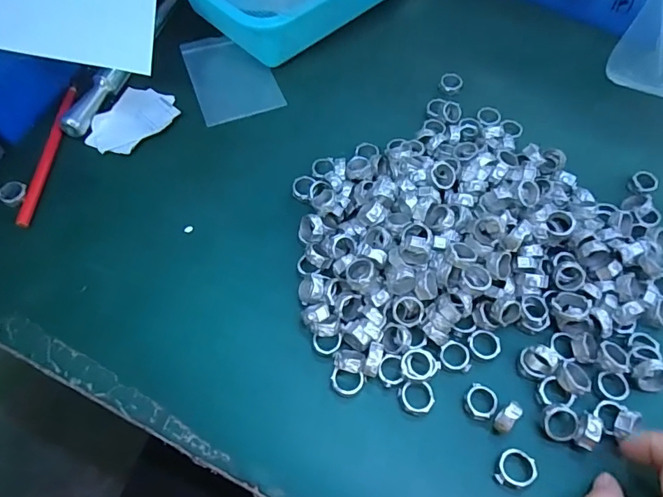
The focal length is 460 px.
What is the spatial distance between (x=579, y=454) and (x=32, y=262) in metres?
0.427

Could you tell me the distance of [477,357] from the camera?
0.323 metres

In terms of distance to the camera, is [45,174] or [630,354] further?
[45,174]

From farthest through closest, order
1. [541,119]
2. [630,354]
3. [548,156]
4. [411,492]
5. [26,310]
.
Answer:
[541,119] > [548,156] > [26,310] > [630,354] > [411,492]

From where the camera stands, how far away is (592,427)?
289mm

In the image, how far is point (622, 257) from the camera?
340mm

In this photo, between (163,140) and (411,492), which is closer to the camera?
(411,492)

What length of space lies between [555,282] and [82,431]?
3.401 feet

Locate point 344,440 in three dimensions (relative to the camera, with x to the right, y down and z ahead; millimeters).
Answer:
(9, 128, 307)

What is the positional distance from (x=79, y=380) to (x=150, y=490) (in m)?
0.168

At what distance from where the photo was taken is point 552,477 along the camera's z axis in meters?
0.291

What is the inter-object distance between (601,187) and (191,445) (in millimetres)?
393

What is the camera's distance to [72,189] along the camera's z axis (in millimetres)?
397

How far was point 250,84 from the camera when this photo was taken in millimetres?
457

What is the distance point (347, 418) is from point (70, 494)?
37.89 inches

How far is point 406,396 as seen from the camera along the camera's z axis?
1.023 ft

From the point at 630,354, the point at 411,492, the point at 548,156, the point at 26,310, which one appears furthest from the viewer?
the point at 548,156

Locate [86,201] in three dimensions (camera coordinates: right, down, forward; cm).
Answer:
(-20.8, -4.0, 39.0)

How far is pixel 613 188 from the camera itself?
405 millimetres

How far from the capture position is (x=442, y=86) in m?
0.454

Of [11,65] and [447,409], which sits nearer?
[447,409]

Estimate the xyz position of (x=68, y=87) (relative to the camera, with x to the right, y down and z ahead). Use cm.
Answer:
(-25.2, -15.5, 44.2)

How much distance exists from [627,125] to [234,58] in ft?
1.262
